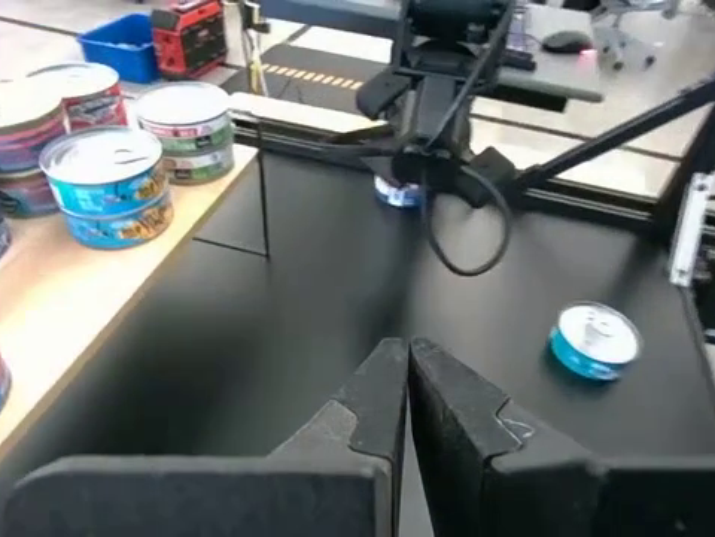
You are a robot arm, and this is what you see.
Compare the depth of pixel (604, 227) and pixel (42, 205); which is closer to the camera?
Closer: pixel (42, 205)
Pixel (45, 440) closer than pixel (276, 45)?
Yes
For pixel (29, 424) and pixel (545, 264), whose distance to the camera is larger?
Pixel (545, 264), it's more distant.
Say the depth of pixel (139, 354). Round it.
About 0.51 m from the camera.
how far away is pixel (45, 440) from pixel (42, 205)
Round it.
It comes to 0.21 m.
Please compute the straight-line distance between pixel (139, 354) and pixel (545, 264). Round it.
~0.52 m
